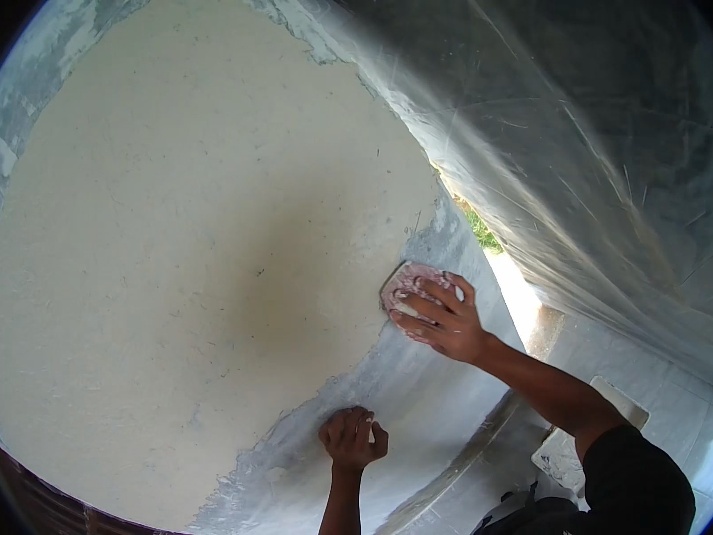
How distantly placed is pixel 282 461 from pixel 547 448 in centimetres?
82.2

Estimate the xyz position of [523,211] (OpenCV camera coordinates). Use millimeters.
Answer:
(371, -127, 519)

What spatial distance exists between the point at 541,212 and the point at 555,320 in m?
1.05

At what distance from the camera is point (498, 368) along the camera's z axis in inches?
13.41

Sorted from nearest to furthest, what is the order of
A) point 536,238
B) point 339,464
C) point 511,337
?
point 339,464
point 536,238
point 511,337

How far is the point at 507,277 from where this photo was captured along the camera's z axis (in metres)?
1.58

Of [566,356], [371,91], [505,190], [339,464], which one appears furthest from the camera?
[566,356]

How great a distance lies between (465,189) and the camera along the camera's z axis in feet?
1.90

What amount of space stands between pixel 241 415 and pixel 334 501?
0.24 metres

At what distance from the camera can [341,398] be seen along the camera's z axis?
38.0cm

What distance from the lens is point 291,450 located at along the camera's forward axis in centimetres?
36.2

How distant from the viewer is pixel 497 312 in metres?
0.55

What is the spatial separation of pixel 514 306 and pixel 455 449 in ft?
3.26

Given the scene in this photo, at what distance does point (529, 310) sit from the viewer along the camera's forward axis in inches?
52.48

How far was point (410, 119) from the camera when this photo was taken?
1.399ft

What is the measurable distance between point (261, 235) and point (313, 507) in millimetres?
611

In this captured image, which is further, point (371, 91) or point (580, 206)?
point (580, 206)

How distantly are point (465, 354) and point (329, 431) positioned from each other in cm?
22.8

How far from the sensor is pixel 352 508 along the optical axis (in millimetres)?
339

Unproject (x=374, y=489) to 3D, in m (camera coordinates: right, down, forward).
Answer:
(0.043, 0.605, 0.565)

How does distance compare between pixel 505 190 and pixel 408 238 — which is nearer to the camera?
pixel 408 238

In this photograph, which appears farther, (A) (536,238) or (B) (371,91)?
(A) (536,238)

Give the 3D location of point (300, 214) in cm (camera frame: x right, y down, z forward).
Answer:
(-5.8, -5.4, 27.2)
